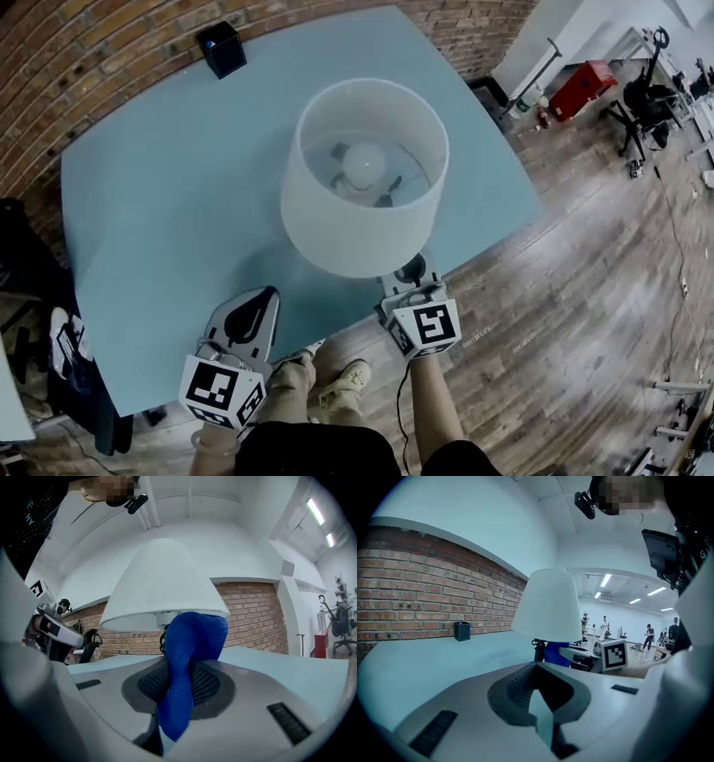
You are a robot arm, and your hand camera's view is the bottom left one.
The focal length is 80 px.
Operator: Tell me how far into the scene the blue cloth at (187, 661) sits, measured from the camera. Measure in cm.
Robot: 9.6 centimetres
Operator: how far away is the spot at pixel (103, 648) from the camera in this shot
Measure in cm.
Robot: 83.5 centimetres
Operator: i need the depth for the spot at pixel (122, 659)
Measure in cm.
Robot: 62.5 centimetres
